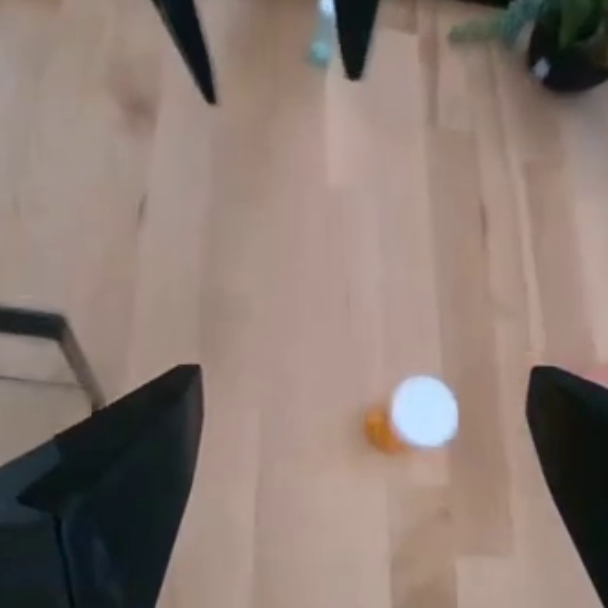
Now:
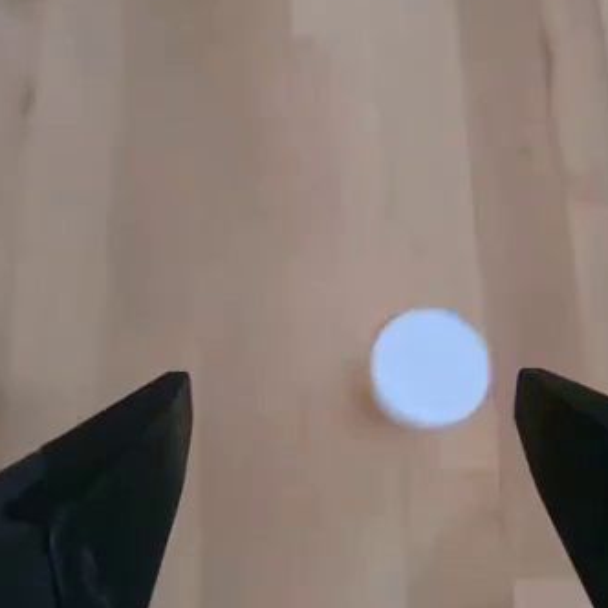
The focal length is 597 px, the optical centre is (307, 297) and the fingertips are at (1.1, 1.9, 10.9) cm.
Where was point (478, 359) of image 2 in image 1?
[450, 408]
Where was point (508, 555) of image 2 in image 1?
[452, 541]
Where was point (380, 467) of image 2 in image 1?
[374, 483]
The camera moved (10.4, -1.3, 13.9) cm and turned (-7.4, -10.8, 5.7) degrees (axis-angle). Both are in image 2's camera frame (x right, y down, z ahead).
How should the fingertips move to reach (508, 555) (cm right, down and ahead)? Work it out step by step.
Match in image 1: (452, 541)
Lens distortion: small
Corrected for the turn = (452, 541) rotated by (7.4, 10.8, -5.7) degrees = (590, 447)
Shift in y = 447 − 555 = -108 px
Pixels from centre = 447 − 297 = 150 px
Depth = (focal length × move down − pixels from centre × move ahead) / shift = (597 × (-1.3) − 150 × 13.9) / (-108) = (-776.1 − 2085) / (-108) = -2861.1 / (-108) = 26.5 cm
Right of the camera ≈ 9.0 cm
Down from the camera ≈ 11.6 cm
Offset = (right, down, depth) − fingertips = (9.0, 11.6, 26.5) − (1.1, 1.9, 10.9) = (7.9, 9.7, 15.6) cm
Would the fingertips close on that exact spot? no
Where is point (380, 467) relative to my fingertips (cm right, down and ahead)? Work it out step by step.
Match in image 1: (374, 483)
Lens distortion: small
Corrected for the turn = (374, 483) rotated by (7.4, 10.8, -5.7) degrees = (503, 394)
Shift in x = 503 − 380 = 123 px
Pixels from centre = 503 − 307 = 196 px
Depth = (focal length × move right − pixels from centre × move ahead) / shift = (597 × 10.4 − 196 × 13.9) / 123 = (6208.8 − 2724.4) / 123 = 3484.4 / 123 = 28.3 cm
Right of the camera = (x − centre x) × depth / focal length = (380 − 307) × 28.3 / 597 = 3.5 cm
Down from the camera = (y − centre y) × depth / focal length = (467 − 297) × 28.3 / 597 = 8.1 cm
Offset = (right, down, depth) − fingertips = (3.5, 8.1, 28.3) − (1.1, 1.9, 10.9) = (2.4, 6.2, 17.4) cm
Would the fingertips close on that exact spot? no
